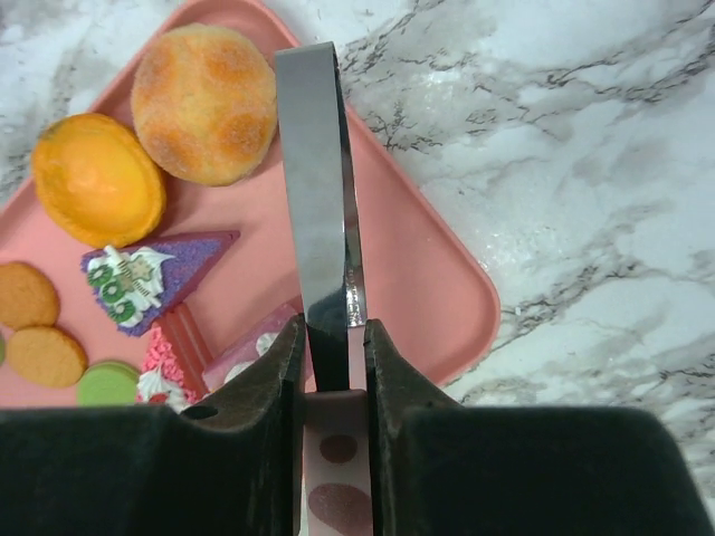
Is the distance from the camera to the surface at 447,18 greater than the distance to the surface at 258,412? True or false?
true
Is the distance from the camera to the surface at 528,297 greater than the distance to the surface at 313,243? True or false?
true
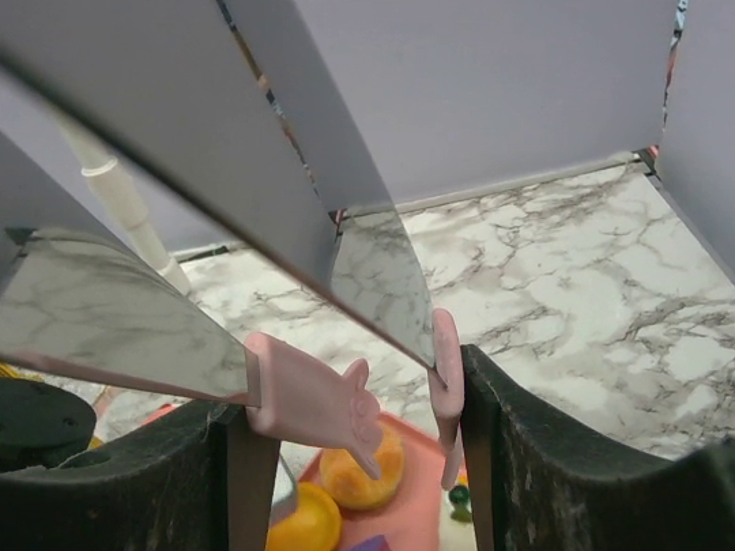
Is the distance from the camera to the surface at 188,532 greater than the distance to the surface at 301,457? True or false?
false
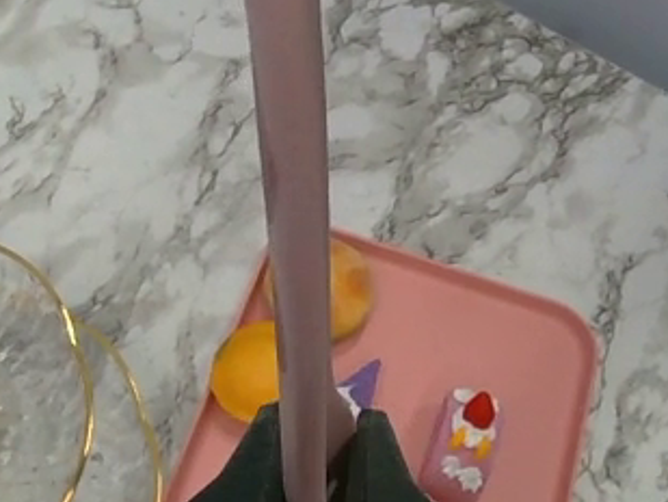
Is the distance from the camera to the surface at 662,187 greater than the distance to the surface at 85,399? True or false?
true
